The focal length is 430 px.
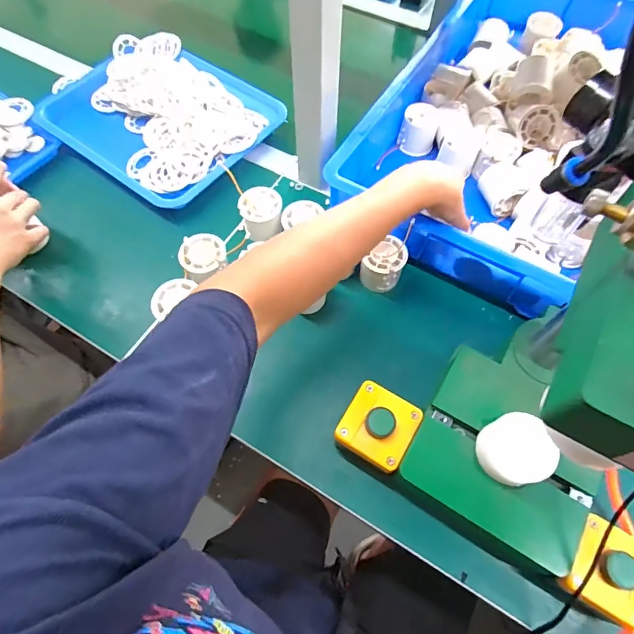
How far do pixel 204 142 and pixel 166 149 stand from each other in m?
0.058

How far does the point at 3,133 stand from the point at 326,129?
0.524m

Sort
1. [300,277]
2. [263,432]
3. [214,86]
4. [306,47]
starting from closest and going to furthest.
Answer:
[300,277] < [306,47] < [263,432] < [214,86]

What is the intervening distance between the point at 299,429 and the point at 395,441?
0.158m

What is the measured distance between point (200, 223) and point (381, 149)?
29.9cm

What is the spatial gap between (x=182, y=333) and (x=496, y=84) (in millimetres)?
651

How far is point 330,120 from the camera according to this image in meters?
0.542

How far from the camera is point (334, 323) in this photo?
55.6 centimetres

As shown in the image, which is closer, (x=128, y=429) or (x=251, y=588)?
(x=128, y=429)

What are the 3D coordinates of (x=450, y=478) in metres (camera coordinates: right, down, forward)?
(0.126, 0.152, 0.401)

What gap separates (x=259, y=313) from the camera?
330 millimetres

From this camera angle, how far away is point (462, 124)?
63.3 cm

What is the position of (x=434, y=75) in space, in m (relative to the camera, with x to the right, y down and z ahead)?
(0.184, -0.379, 0.667)

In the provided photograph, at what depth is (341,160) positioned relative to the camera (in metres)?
0.530

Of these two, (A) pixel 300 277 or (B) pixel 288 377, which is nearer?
(A) pixel 300 277

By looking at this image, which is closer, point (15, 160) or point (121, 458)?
point (121, 458)

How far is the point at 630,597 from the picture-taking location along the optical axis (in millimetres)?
363

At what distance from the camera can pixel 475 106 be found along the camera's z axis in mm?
641

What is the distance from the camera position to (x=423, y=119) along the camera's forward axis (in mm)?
634

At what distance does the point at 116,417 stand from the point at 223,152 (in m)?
0.520

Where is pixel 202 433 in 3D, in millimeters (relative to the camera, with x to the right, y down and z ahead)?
(-70, 72, 260)

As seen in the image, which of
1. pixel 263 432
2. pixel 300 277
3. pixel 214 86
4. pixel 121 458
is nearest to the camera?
pixel 121 458

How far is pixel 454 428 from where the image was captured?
430 mm
